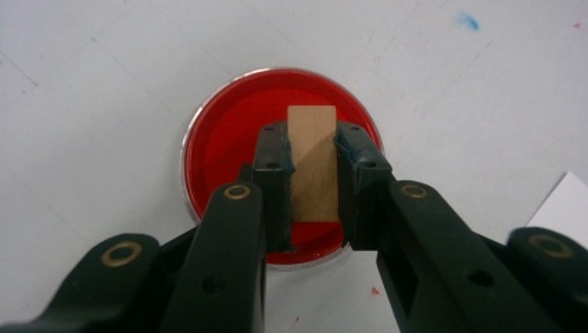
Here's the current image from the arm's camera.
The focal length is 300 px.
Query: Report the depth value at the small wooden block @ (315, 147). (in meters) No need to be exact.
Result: 0.10 m.
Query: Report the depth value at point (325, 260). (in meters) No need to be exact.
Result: 0.11 m.
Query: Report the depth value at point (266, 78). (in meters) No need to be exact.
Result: 0.12 m.
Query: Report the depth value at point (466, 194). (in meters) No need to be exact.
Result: 0.14 m.
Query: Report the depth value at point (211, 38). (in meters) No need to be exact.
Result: 0.14 m.
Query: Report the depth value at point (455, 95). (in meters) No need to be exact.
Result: 0.14 m.
